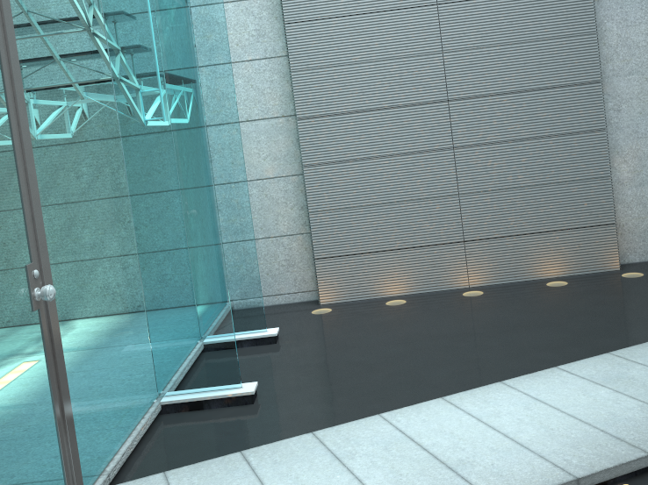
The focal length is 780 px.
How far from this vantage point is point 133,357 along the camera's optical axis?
3269 mm

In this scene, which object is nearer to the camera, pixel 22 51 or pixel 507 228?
pixel 22 51

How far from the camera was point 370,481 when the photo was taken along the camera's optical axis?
97.5 inches

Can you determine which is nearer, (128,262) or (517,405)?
(517,405)

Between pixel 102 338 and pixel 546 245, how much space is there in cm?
316

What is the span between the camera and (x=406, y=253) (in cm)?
514

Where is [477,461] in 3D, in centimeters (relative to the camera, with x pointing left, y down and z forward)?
(-48, 69, 251)

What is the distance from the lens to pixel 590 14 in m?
4.85

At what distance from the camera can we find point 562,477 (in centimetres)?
233

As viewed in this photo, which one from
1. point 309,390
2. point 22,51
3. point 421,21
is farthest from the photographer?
point 421,21

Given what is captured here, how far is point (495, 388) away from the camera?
123 inches

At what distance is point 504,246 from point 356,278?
99 centimetres

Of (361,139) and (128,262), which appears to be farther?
(361,139)

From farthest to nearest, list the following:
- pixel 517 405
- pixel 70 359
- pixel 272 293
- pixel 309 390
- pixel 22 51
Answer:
pixel 272 293 → pixel 309 390 → pixel 517 405 → pixel 70 359 → pixel 22 51

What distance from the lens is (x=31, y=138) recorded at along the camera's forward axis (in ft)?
8.13

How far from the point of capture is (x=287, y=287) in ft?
17.7

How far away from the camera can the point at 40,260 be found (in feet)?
8.05

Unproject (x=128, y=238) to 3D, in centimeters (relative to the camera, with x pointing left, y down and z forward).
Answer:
(84, -2, 336)

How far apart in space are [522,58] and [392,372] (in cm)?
238

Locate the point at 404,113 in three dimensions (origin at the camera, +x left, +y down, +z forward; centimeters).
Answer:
(-52, -84, 501)

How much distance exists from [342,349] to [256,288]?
63 centimetres

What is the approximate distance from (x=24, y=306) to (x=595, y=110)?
3.85 m

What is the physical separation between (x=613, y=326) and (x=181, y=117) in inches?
92.4
